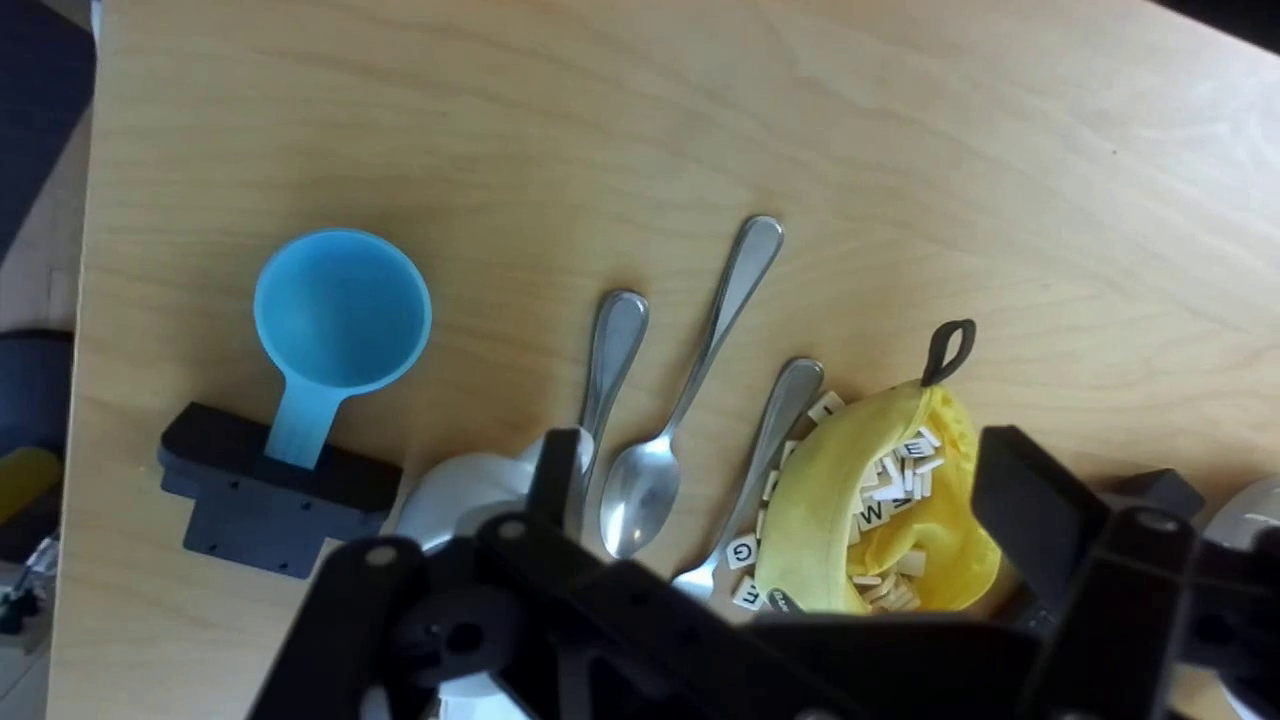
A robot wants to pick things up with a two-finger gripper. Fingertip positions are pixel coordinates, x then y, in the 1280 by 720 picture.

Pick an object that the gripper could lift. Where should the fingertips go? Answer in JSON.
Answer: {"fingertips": [[161, 389], [355, 423]]}

